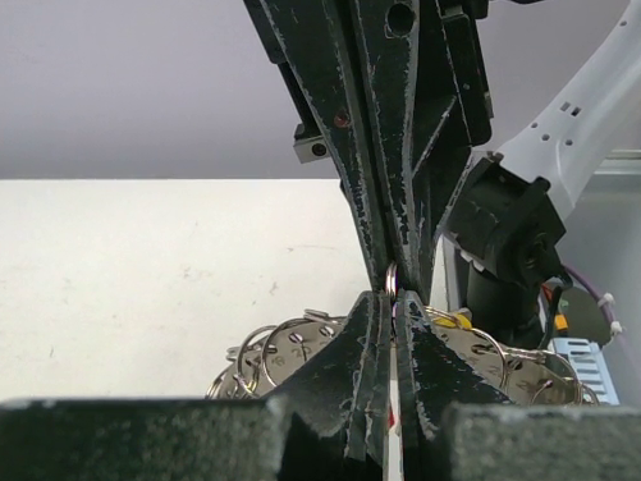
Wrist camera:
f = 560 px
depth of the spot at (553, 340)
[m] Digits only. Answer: 0.460
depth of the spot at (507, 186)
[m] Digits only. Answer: 0.407
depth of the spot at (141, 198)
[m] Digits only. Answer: 0.695
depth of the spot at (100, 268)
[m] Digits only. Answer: 0.595
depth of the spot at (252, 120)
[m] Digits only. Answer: 0.734
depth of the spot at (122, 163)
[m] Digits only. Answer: 0.793
